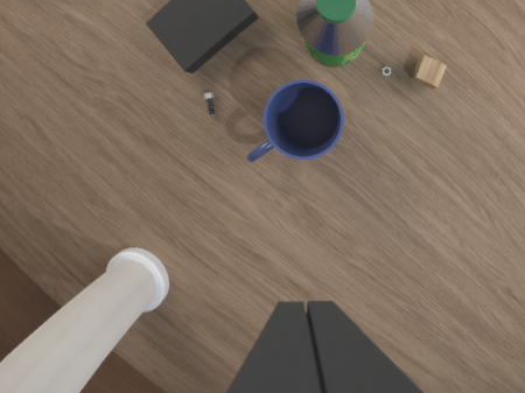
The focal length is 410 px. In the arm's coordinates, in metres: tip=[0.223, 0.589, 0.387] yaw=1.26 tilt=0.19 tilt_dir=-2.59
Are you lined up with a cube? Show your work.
Cube: pixel (428, 71)
Where the gripper would land: (323, 159)
Gap right in the picture ≈ 0.113 m
Gap up in the picture ≈ 0.105 m
Picture right, in the arm's axes = (cos(yaw), sin(yaw)) = (cos(1.26), sin(1.26)) = (0.306, 0.952)
Picture up, in the arm's axes = (-sin(yaw), cos(yaw)) = (-0.952, 0.306)
Move = gap right * picture right + gap up * picture up = 0.113 * (0.306, 0.952) + 0.105 * (-0.952, 0.306) = (-0.065, 0.140) m
Goal = tip + move = (0.223, 0.589) + (-0.065, 0.140) = (0.158, 0.729) m
Length of the move = sqrt((-0.065)^2 + 0.140^2) = 0.154 m
Lined up (within 0.02 m)? 0.154 >= 0.02, so no
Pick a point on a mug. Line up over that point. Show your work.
Mug: pixel (301, 121)
Where the gripper would land: (323, 159)
Gap right in the picture ≈ -0.026 m
Gap up in the picture ≈ 0.043 m
Picture right, in the arm's axes = (cos(yaw), sin(yaw)) = (cos(1.26), sin(1.26)) = (0.306, 0.952)
Picture up, in the arm's axes = (-sin(yaw), cos(yaw)) = (-0.952, 0.306)
Move = gap right * picture right + gap up * picture up = -0.026 * (0.306, 0.952) + 0.043 * (-0.952, 0.306) = (-0.049, -0.012) m
Goal = tip + move = (0.223, 0.589) + (-0.049, -0.012) = (0.174, 0.577) m
Length of the move = sqrt((-0.049)^2 + (-0.012)^2) = 0.050 m
Lined up to begin with (within 0.02 m)? 0.050 >= 0.02, so no
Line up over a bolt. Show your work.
Bolt: pixel (209, 102)
Where the gripper would land: (323, 159)
Gap right in the picture ≈ -0.133 m
Gap up in the picture ≈ 0.065 m
Picture right, in the arm's axes = (cos(yaw), sin(yaw)) = (cos(1.26), sin(1.26)) = (0.306, 0.952)
Picture up, in the arm's axes = (-sin(yaw), cos(yaw)) = (-0.952, 0.306)
Move = gap right * picture right + gap up * picture up = -0.133 * (0.306, 0.952) + 0.065 * (-0.952, 0.306) = (-0.103, -0.107) m
Goal = tip + move = (0.223, 0.589) + (-0.103, -0.107) = (0.120, 0.482) m
Length of the move = sqrt((-0.103)^2 + (-0.107)^2) = 0.149 m
Lined up to begin with (within 0.02 m)? 0.149 >= 0.02, so no
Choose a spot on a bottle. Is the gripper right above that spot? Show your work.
Bottle: pixel (335, 30)
Where the gripper would land: (323, 159)
Gap right in the picture ≈ 0.009 m
Gap up in the picture ≈ 0.122 m
Picture right, in the arm's axes = (cos(yaw), sin(yaw)) = (cos(1.26), sin(1.26)) = (0.306, 0.952)
Picture up, in the arm's axes = (-sin(yaw), cos(yaw)) = (-0.952, 0.306)
Move = gap right * picture right + gap up * picture up = 0.009 * (0.306, 0.952) + 0.122 * (-0.952, 0.306) = (-0.113, 0.046) m
Goal = tip + move = (0.223, 0.589) + (-0.113, 0.046) = (0.110, 0.635) m
Length of the move = sqrt((-0.113)^2 + 0.046^2) = 0.122 m
Lined up (within 0.02 m)? 0.122 >= 0.02, so no
